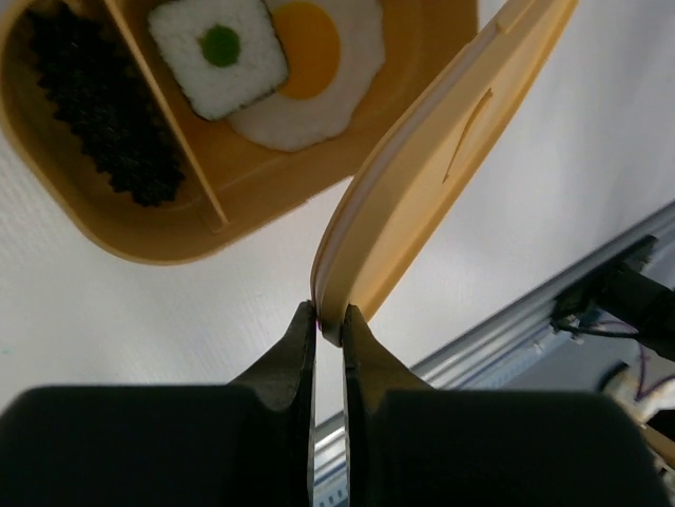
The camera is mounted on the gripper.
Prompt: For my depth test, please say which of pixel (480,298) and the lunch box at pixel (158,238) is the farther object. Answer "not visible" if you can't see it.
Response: pixel (480,298)

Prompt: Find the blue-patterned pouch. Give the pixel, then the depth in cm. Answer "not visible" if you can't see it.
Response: not visible

